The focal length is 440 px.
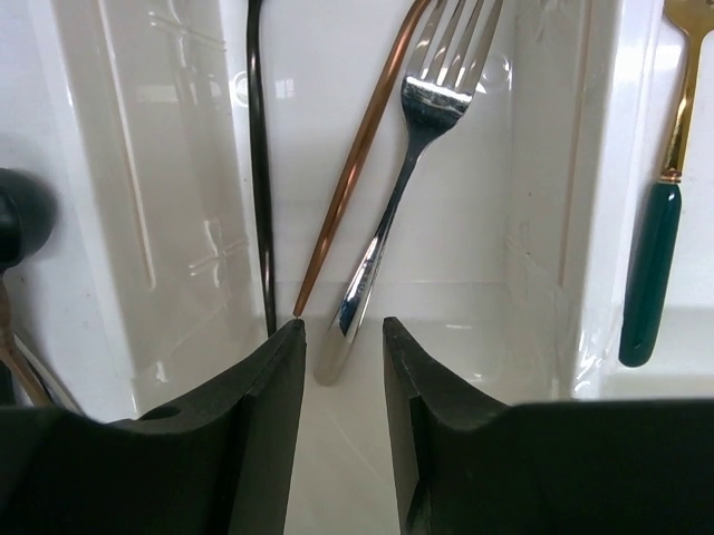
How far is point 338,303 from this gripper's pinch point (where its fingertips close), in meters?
0.067

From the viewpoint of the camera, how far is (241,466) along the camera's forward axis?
6.8 centimetres

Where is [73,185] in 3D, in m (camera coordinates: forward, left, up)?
(0.119, 0.078, 0.023)

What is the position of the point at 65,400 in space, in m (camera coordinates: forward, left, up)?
(0.256, 0.172, -0.076)

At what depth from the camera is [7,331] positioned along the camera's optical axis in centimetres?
22.1

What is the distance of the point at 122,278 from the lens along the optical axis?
0.429ft

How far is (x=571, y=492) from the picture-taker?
1.18 inches

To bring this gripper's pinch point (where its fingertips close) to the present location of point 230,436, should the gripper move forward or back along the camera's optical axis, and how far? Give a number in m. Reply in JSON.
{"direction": "back", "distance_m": 0.085}

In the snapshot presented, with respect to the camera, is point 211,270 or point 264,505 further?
point 211,270

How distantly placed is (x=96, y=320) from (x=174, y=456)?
0.231 m

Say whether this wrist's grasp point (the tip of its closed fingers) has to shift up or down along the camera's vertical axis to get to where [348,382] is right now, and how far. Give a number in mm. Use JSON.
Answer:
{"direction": "down", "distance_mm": 39}

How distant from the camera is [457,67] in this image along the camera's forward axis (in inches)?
6.94

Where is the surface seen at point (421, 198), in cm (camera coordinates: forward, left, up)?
(19.5, -2.7, 3.2)

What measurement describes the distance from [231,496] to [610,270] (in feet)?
0.309

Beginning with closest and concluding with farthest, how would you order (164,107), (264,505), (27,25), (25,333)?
(264,505) < (164,107) < (27,25) < (25,333)

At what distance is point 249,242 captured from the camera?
212 mm

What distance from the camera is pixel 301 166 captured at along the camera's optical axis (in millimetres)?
198

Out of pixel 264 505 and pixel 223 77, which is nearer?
pixel 264 505

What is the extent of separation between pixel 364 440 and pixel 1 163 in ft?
0.773

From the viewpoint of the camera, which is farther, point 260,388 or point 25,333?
point 25,333

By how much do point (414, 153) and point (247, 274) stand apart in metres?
0.097

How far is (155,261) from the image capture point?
0.145 meters

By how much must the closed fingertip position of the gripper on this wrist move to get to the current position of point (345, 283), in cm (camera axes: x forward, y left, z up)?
(6.3, 0.1, 1.3)

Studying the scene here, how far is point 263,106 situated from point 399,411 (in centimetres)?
15.4

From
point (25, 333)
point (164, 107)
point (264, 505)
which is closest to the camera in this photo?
point (264, 505)

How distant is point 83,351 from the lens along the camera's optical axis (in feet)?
0.815

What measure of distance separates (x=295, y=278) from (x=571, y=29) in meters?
0.149
